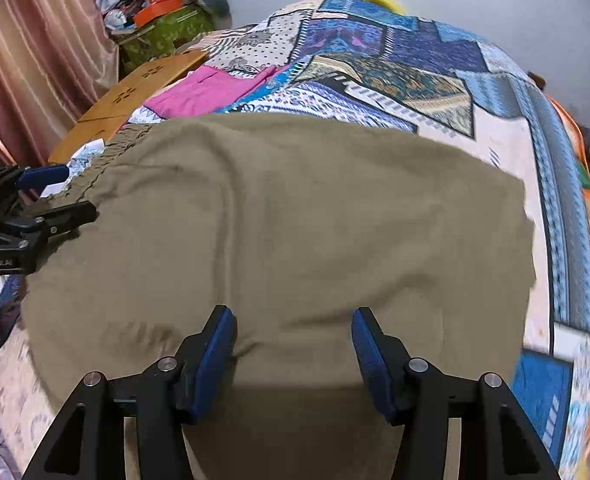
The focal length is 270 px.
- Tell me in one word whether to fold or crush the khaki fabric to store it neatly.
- Fold
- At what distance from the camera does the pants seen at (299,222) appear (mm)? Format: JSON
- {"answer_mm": 152}
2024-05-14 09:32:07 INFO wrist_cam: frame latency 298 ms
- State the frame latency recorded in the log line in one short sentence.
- The recorded frame latency is 298 ms.
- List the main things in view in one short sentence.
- I can see a large khaki garment, a blue and white patchwork cloth, a pink cloth, a brown cardboard box, a shiny curtain and black gripper parts with blue pads.
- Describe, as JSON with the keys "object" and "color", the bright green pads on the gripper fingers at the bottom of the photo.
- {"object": "gripper finger pads", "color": "dark blue"}
